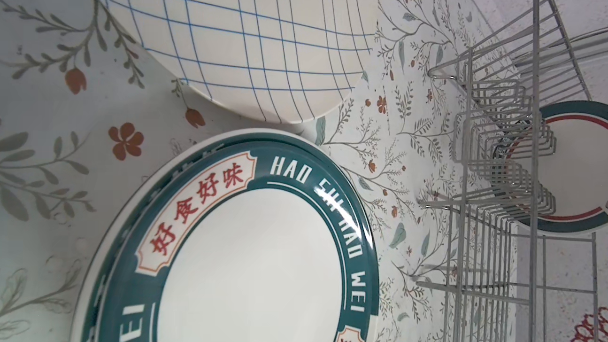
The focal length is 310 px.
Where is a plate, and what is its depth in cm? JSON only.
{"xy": [597, 173], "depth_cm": 41.4}
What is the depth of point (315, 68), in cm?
23.7
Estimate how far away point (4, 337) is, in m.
0.123
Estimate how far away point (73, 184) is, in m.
0.139
